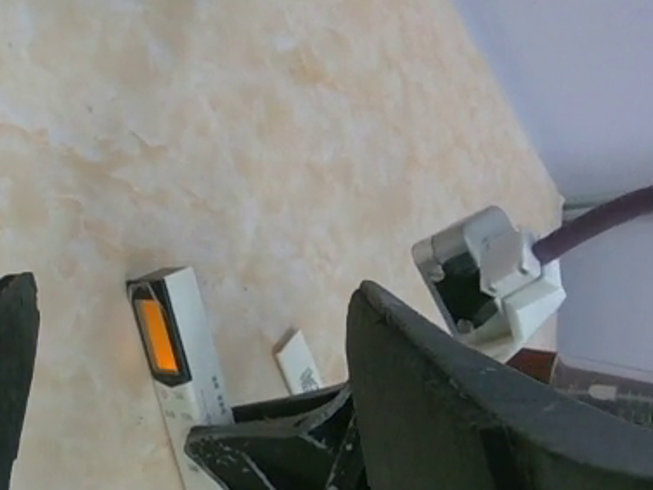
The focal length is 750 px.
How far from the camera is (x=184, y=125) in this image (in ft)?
1.337

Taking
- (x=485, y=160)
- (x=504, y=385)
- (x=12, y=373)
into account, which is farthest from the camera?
(x=485, y=160)

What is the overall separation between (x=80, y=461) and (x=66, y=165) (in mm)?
135

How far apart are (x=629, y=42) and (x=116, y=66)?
0.619 m

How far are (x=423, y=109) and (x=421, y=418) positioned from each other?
1.975 ft

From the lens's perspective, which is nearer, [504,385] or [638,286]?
[504,385]

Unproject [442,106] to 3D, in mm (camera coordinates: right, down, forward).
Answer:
(104, -130, 723)

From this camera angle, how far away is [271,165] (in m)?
0.475

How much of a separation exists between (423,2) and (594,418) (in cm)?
67.2

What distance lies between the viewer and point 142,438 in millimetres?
361

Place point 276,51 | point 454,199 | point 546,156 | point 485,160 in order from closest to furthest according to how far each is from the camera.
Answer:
point 276,51 → point 454,199 → point 485,160 → point 546,156

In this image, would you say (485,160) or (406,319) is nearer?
(406,319)

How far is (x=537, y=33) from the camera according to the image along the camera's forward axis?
0.824m

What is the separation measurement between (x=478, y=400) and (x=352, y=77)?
511mm

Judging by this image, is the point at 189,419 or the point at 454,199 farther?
the point at 454,199

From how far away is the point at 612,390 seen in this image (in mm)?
666

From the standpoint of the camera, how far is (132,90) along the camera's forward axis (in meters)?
0.375

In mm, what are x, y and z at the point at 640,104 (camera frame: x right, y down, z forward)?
(340, -157, 895)

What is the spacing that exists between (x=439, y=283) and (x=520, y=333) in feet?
0.100

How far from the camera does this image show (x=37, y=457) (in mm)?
306

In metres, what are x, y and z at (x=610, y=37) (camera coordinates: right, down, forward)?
(0.283, -0.213, 0.814)

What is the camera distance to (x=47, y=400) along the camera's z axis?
313 millimetres

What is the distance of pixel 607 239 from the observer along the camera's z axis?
1050 millimetres
